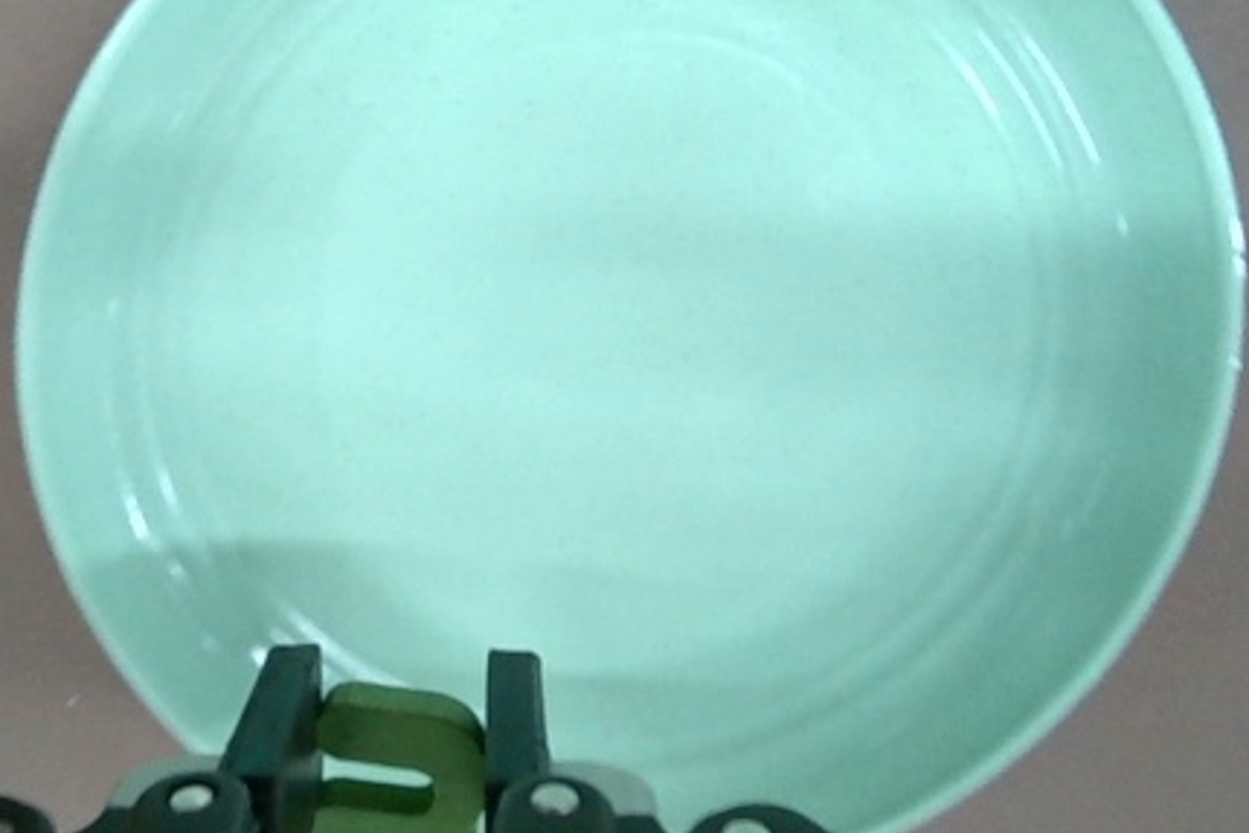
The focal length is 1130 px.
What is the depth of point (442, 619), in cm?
21.8
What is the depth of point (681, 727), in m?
0.224
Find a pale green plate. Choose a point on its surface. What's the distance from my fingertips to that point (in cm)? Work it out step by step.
Where the fingertips would meet: at (400, 757), depth: about 16.4 cm
Pale green plate: at (640, 230), depth: about 19.8 cm
Forward = object depth - fingertip depth = 19.8 - 16.4 = 3.4 cm
Right of the fingertips: about 4.0 cm
Down from the fingertips: about -8.0 cm
Distance = sqrt(forward^2 + right^2 + down^2) = sqrt(3.4^2 + 4.0^2 + (-8.0)^2) = 9.6 cm
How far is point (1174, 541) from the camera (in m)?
0.189
